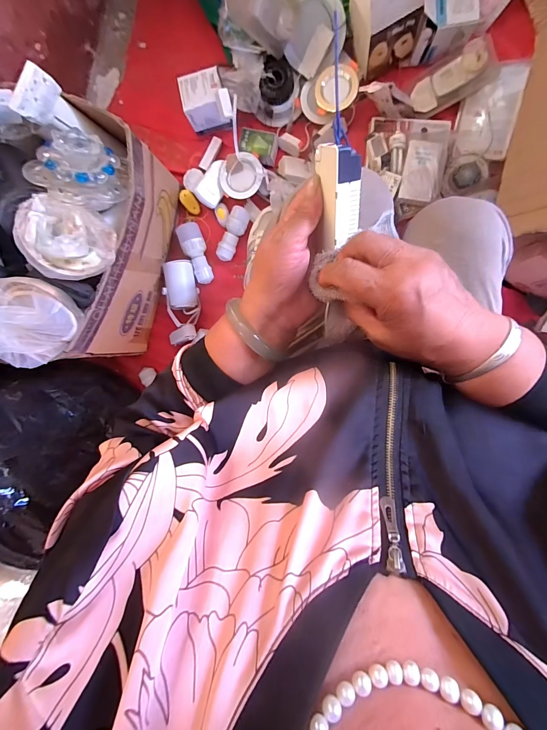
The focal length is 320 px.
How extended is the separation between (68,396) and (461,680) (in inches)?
32.90

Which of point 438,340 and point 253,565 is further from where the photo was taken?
point 438,340

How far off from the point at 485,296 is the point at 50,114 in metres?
0.69

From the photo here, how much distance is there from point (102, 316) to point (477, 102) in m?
0.93

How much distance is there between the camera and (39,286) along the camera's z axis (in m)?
0.52

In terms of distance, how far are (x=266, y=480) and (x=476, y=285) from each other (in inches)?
12.75

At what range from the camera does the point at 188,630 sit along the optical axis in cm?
15.4

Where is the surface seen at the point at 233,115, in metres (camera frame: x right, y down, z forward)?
(-0.087, -0.536, 0.695)

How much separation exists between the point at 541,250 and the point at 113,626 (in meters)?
0.76

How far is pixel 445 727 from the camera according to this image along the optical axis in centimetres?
11.7

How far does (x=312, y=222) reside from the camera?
0.26 m

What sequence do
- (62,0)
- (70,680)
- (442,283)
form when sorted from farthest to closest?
(62,0)
(442,283)
(70,680)

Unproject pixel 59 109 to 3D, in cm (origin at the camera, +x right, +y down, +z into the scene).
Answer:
(-35.7, -42.5, 54.0)

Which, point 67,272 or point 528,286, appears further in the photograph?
point 528,286

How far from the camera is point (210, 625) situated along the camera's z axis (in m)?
0.15

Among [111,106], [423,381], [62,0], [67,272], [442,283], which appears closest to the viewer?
[442,283]

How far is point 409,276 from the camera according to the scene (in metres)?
0.21

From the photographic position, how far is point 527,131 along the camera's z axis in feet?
1.77

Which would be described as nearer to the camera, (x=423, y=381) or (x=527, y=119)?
(x=423, y=381)

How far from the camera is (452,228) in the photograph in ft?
1.21

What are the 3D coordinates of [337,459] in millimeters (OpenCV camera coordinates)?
(43, 63, 214)

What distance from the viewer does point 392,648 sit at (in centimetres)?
14.0

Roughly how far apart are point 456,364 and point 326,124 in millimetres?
768
